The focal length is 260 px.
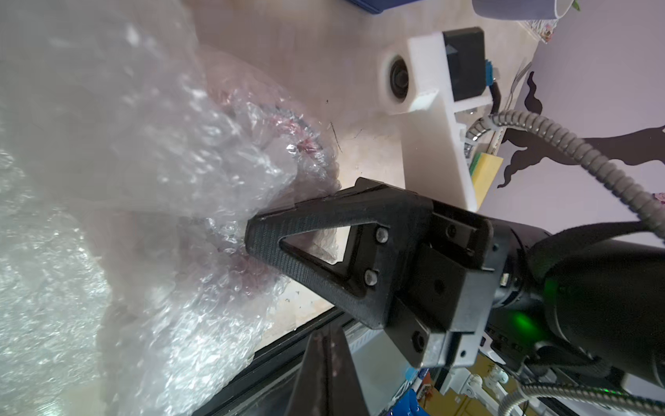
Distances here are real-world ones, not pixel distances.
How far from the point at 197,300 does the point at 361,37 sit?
22.5cm

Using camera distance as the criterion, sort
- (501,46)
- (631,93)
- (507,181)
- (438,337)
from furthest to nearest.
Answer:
(507,181) → (631,93) → (501,46) → (438,337)

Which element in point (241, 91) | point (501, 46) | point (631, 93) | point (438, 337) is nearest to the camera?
point (241, 91)

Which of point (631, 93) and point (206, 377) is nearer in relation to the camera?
point (206, 377)

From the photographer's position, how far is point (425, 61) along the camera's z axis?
12.1 centimetres

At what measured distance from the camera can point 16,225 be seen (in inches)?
4.92

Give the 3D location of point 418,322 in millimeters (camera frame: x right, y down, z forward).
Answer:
(39, 48, 122)

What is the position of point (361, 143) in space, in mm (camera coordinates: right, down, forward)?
(30, -63, 276)

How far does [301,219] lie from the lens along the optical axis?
122mm

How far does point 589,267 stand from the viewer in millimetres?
138

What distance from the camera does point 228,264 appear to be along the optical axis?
0.116 meters

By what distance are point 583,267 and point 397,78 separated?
13.0 centimetres

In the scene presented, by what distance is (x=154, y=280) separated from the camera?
0.310ft

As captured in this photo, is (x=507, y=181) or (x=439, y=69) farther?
(x=507, y=181)

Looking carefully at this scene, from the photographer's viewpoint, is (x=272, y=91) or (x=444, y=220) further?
(x=444, y=220)

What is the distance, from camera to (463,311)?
0.116m

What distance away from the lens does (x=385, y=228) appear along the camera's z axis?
131 mm

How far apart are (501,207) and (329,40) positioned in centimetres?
65.8

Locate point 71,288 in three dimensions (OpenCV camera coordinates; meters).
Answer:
(-0.156, 0.045, 0.151)

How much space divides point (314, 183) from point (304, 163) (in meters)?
0.013

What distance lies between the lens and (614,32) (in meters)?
0.510

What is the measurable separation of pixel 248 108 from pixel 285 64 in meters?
0.122

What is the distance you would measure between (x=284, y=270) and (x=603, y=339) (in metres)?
0.152
